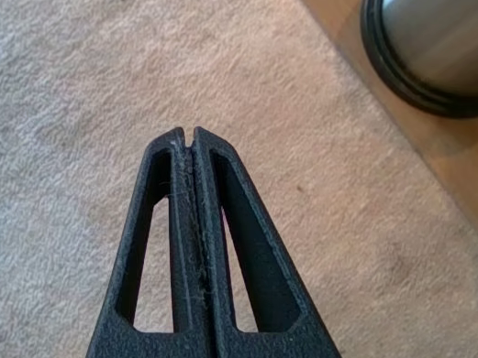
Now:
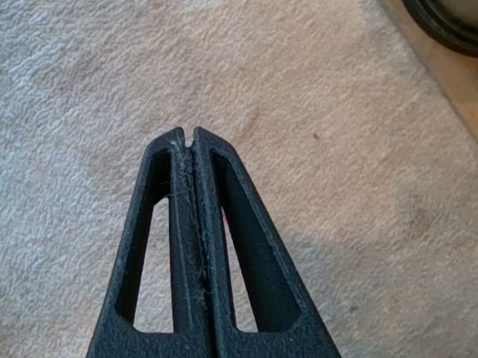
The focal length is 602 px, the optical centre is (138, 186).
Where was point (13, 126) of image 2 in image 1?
[18, 179]
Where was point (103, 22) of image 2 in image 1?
[102, 85]
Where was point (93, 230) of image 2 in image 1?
[91, 276]
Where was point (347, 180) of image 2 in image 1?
[330, 229]
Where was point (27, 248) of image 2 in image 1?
[29, 294]
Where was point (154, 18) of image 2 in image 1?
[149, 82]
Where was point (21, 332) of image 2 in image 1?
out of view
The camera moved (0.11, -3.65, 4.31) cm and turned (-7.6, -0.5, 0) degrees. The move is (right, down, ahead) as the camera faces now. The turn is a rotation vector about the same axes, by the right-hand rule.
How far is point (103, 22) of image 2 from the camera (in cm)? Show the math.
Match in image 1: (102, 85)
Lens distortion: small
Without the rotation = (102, 85) rotated by (7.6, 0.5, 0) degrees = (106, 1)
Disparity in y = 1 - 22 = -21 px
Pixels from centre = 1 - 186 = -185 px
Depth = (focal length * move down - pixels from centre * move ahead) / disparity = (602 * (-3.65) - (-185) * 4.31) / (-21) = (-2197.3 - (-797.35)) / (-21) = -1399.95 / (-21) = 66.7 cm
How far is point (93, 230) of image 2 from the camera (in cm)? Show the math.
Match in image 1: (91, 276)
Lens distortion: small
Without the rotation = (91, 276) rotated by (7.6, 0.5, 0) degrees = (97, 195)
Disparity in y = 195 - 230 = -35 px
Pixels from centre = 195 - 186 = 9 px
Depth = (focal length * move down - pixels from centre * move ahead) / disparity = (602 * (-3.65) - 9 * 4.31) / (-35) = (-2197.3 - 38.79) / (-35) = -2236.09 / (-35) = 63.9 cm
